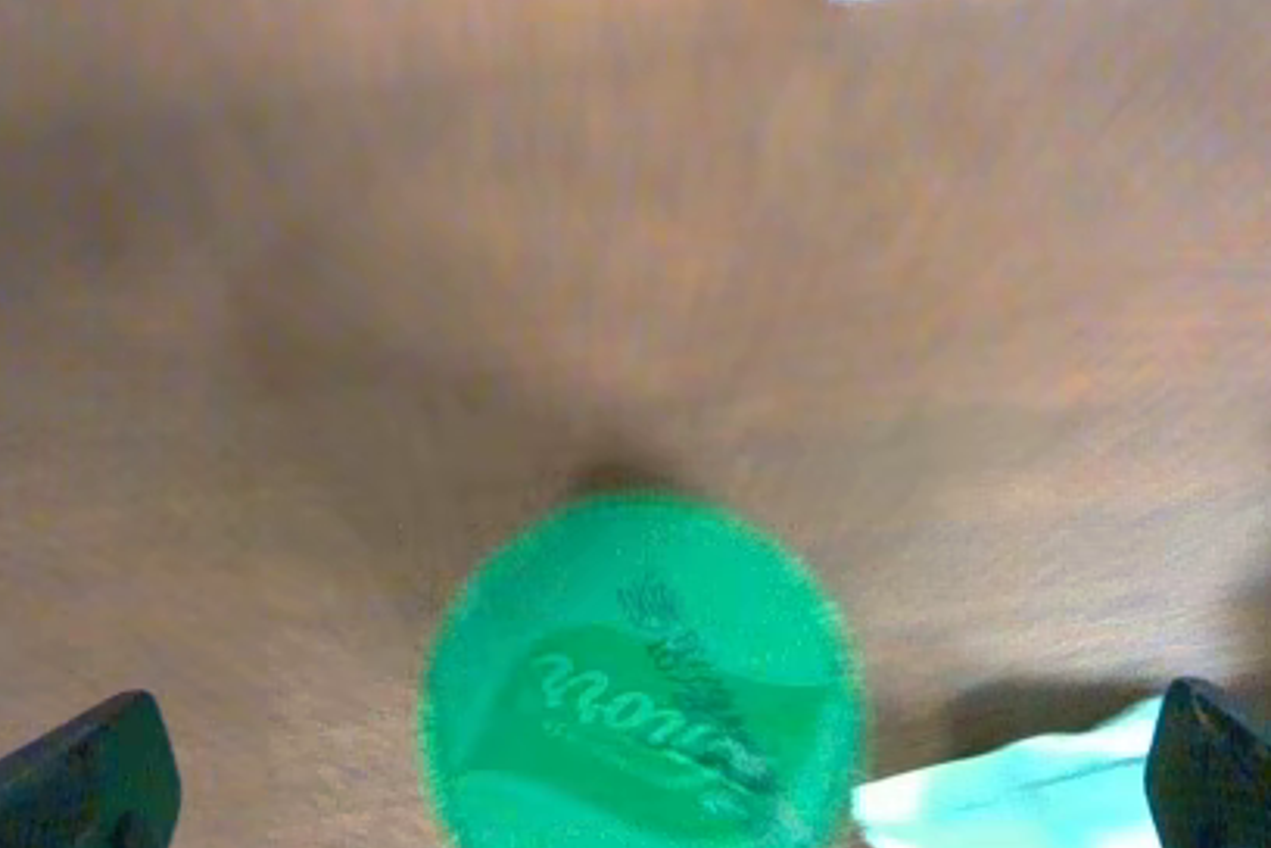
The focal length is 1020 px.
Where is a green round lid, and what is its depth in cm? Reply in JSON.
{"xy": [643, 684], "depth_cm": 13.2}
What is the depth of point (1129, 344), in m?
0.222
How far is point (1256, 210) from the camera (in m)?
0.225
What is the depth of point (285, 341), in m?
0.221
